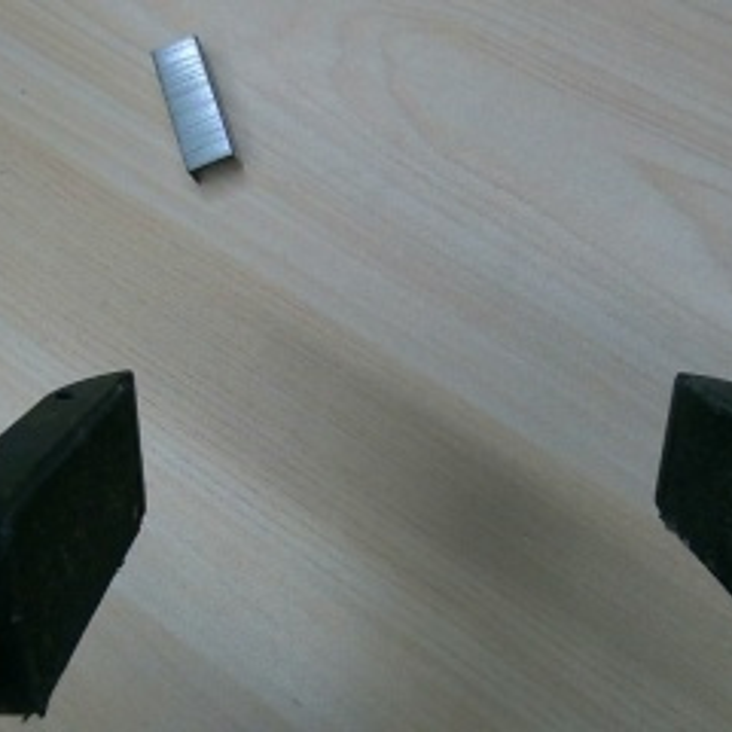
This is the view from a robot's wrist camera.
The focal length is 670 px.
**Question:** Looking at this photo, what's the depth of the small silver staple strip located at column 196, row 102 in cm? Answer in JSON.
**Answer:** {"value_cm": 16.4}

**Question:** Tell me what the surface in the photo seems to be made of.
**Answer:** It seems to be made of light wood or a wood-grain laminate.

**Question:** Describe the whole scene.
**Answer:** A short strip of silvery metal staples lies on a pale surface with visible grain, near the upper left. Two dark gripper jaws reach in from the left and right edges, spread wide apart. The rest of the surface is empty, with a soft shadow across the lower part.

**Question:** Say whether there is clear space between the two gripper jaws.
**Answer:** Yes, it's clear.

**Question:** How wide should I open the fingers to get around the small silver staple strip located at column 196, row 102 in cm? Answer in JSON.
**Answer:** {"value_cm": 1.3}

